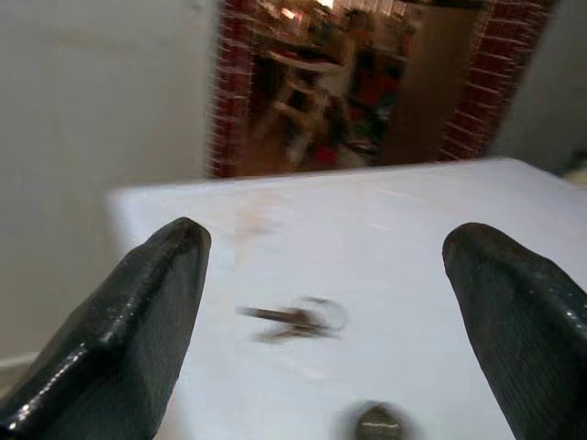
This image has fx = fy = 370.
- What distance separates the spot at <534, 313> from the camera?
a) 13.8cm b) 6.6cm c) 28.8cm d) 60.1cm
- b
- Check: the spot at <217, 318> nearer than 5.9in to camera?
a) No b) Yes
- a
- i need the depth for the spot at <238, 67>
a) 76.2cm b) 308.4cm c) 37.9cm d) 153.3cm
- a
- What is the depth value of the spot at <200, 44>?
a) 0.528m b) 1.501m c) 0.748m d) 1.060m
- c
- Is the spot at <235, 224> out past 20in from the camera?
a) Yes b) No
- b
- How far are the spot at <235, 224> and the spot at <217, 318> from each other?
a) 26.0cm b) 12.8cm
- b
